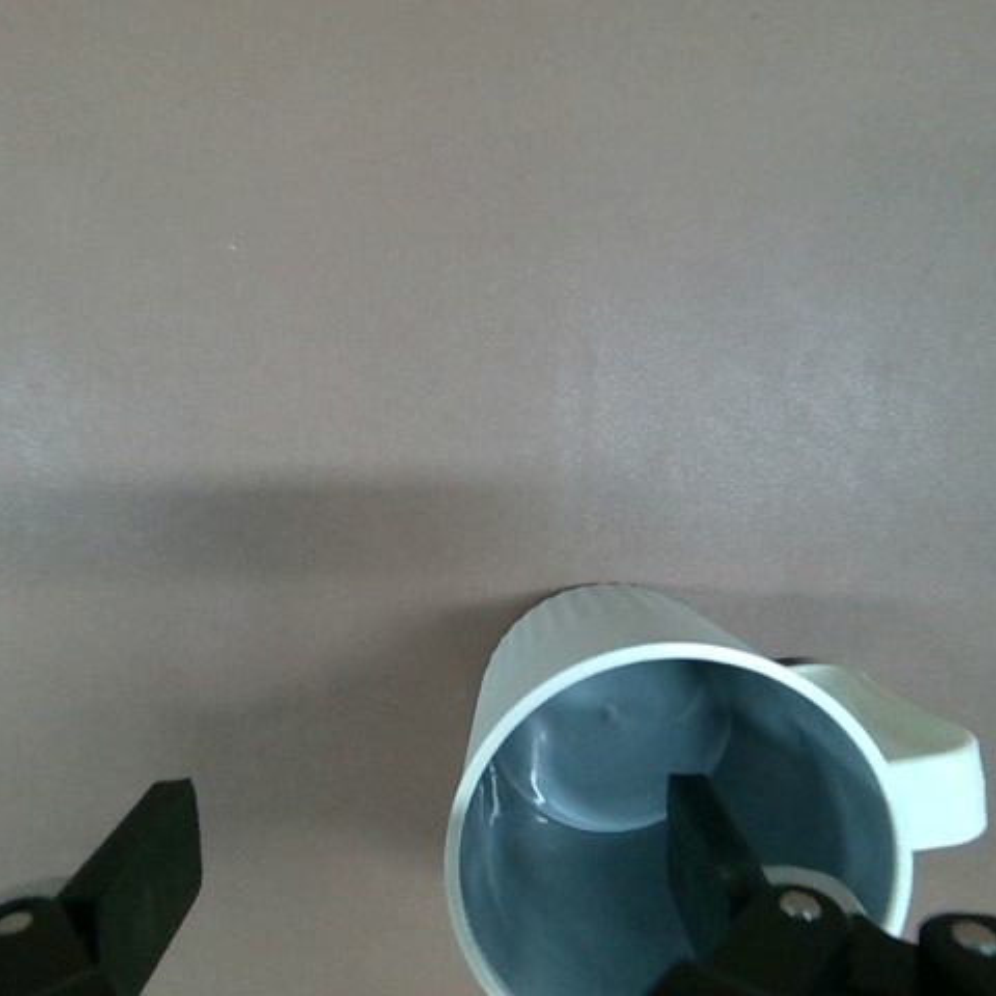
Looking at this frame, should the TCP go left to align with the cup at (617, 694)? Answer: No
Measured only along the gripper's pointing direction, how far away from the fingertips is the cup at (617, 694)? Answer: Approx. 62 mm.
